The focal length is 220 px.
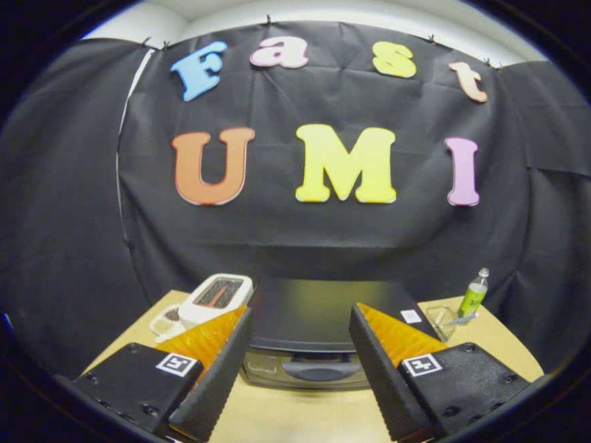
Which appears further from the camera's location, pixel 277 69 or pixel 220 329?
pixel 277 69

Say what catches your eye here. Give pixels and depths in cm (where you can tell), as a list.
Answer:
- black toaster oven (315, 317): 30.2 cm
- pale wooden table (299, 418)
- small clear container (441, 319)
- white pop-up toaster (217, 297): 39.1 cm
- green bottle (474, 295): 38.2 cm
- door handle (321, 368)

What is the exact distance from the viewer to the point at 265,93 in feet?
2.250

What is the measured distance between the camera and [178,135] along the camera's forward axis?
2.315 feet

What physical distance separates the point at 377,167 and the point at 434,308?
57.1 centimetres

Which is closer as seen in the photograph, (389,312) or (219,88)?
(389,312)

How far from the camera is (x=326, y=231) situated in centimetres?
73.3

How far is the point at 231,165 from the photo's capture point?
0.717 meters

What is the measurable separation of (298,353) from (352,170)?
657 mm

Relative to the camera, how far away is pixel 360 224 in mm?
727

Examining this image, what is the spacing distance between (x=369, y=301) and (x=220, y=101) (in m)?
0.900

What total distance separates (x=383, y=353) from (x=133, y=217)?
935 millimetres

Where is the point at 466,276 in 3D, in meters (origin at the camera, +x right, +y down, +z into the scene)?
(0.772, 0.283, 0.722)

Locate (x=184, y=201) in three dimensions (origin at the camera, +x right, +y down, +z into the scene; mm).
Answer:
(-408, -85, 719)

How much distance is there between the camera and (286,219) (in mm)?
732

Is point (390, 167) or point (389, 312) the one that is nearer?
point (389, 312)

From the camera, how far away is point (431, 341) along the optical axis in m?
0.080

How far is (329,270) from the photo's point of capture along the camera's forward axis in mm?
739
